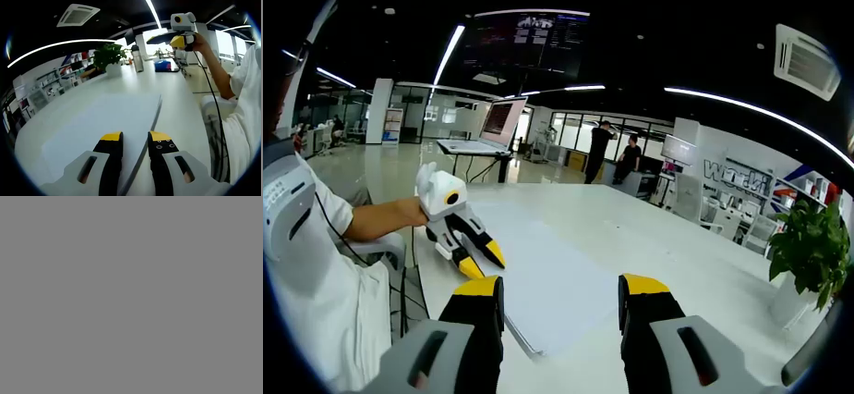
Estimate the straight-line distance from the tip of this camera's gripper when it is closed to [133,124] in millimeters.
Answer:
37

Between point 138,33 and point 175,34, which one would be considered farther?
point 138,33

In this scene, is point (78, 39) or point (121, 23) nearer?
point (78, 39)

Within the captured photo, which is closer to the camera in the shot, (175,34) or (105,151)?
(105,151)

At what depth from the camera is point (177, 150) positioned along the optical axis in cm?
6.1

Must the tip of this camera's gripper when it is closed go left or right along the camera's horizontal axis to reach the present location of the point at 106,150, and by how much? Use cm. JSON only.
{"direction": "left", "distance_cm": 2.4}

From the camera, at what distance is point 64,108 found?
355mm

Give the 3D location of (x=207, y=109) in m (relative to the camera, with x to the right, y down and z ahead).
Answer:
(0.286, 0.054, 0.245)

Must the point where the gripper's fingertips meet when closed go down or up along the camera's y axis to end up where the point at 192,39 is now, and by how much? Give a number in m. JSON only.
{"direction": "up", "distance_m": 0.208}

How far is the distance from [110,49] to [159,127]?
0.69m

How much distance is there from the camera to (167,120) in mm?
162

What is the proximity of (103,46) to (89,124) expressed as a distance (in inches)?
27.61

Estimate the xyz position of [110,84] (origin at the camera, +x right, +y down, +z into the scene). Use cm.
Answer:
(-15.8, -7.2, 54.4)

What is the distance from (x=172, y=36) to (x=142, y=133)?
28.5cm

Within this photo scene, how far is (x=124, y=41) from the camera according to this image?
4.89 metres

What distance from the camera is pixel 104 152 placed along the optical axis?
6.4 centimetres

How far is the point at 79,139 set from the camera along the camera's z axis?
136 millimetres

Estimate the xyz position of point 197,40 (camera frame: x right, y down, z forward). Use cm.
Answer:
(21.3, -18.9, 18.8)

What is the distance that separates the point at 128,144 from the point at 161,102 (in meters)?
0.15

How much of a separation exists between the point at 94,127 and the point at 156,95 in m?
0.19

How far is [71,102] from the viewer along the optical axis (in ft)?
1.37

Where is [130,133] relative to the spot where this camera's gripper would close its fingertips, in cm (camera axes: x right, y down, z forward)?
(-0.5, 1.5, 1.7)

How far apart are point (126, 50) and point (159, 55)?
102.89 inches

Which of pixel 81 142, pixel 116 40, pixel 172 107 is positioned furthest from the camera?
pixel 116 40

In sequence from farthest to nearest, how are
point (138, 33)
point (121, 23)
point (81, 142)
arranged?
point (138, 33) → point (121, 23) → point (81, 142)

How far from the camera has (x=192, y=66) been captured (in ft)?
13.46

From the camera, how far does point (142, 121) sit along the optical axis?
16.6 centimetres
